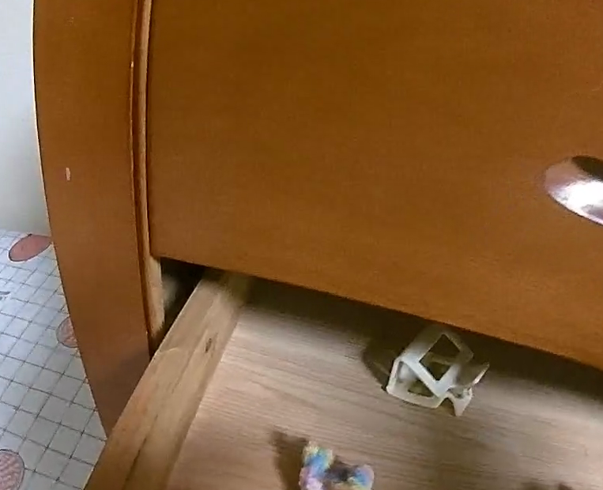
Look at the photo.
Work out how far the point at [320, 35] is from the camera's viewpoint. Give it in metres. Roughly is fine. -> 0.14 m.
How far is the point at [50, 305] away from the point at [259, 330], in metres? Roughly is fine. -> 0.39 m.
How far into the scene is the point at [5, 461], counting from the camera, in metres? Roughly is fine. -> 0.38 m.
Say the depth of the point at [178, 312]. Give it in metres. Roughly is fine. -> 0.24 m.
